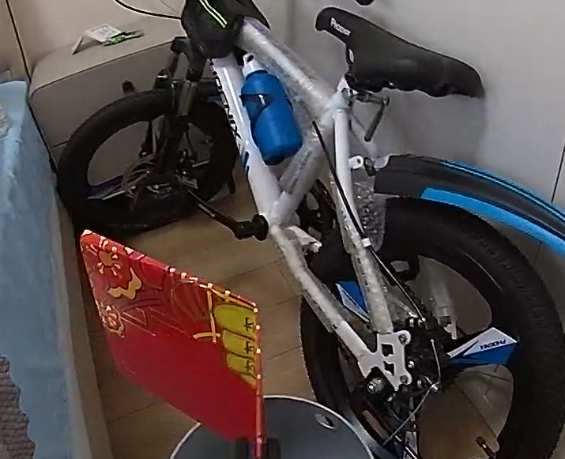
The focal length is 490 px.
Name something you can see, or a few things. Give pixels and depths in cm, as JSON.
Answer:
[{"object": "grey metal bin", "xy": [333, 446], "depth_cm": 54.1}, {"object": "grey nightstand", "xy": [95, 76], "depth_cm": 101.4}]

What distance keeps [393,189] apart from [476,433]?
0.463 metres

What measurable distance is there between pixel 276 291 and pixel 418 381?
21.22 inches

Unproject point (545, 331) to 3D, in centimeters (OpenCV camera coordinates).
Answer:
(27.7, 9.3, 44.9)

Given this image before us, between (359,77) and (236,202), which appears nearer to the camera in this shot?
(359,77)

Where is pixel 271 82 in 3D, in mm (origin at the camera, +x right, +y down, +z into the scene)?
(-15, -240, 765)

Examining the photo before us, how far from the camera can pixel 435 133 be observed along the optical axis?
65.5cm

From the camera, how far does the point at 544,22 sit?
404 mm

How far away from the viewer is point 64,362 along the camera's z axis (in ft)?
1.825

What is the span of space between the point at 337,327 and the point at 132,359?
1.515ft

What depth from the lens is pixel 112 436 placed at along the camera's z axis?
0.788 metres

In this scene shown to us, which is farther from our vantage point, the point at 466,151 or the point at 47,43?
the point at 47,43

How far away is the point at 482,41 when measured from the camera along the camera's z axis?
0.499 meters

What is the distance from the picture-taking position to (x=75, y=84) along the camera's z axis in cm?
100.4

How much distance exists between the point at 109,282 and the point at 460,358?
48.3 cm

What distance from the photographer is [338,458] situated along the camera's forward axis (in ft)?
1.798

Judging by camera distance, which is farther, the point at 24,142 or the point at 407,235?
the point at 24,142

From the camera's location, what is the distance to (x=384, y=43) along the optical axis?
53.0 centimetres
